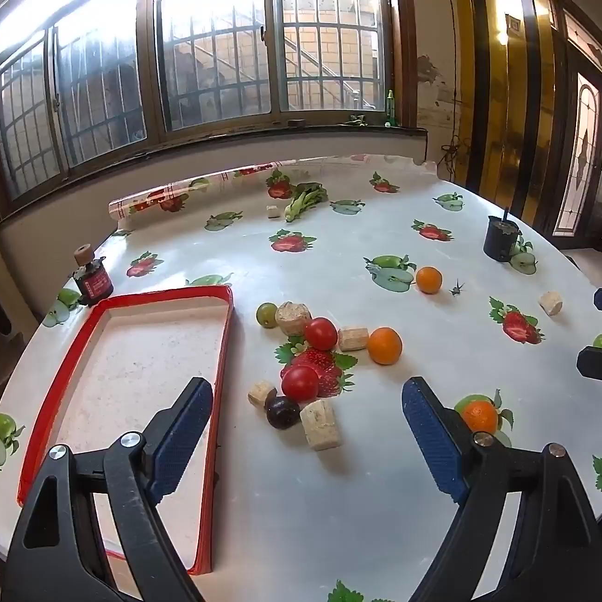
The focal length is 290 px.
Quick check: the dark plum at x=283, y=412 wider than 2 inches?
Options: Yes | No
No
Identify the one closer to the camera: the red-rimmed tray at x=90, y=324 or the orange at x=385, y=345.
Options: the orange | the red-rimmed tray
the orange
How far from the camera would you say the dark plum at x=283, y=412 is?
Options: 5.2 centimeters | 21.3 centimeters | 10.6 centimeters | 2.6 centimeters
21.3 centimeters
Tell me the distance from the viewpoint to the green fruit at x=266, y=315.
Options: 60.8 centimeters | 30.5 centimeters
30.5 centimeters
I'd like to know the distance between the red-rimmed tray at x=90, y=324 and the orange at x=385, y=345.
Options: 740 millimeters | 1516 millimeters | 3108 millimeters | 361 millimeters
361 millimeters
